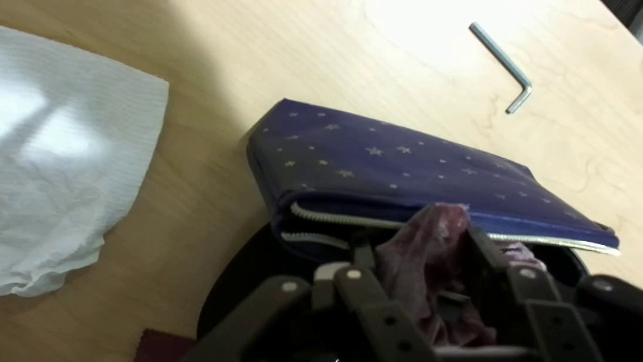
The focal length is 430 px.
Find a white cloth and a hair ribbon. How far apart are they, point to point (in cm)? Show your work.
White cloth: at (61, 160), depth ≈ 25.8 cm
Hair ribbon: at (419, 259), depth ≈ 15.5 cm
Gap in the image plane ≈ 20.0 cm
Depth gap = 25.8 − 15.5 = 10.3 cm
Distance = √(gap in the image plane² + depth gap²) = √(20.0² + 10.3²) = 22.5 cm
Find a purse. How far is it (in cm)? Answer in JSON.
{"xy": [368, 153], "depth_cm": 20.6}
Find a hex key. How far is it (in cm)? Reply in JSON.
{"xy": [501, 56], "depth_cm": 26.9}
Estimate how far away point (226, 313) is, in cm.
27.0
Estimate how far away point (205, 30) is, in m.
0.250
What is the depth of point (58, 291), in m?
0.287
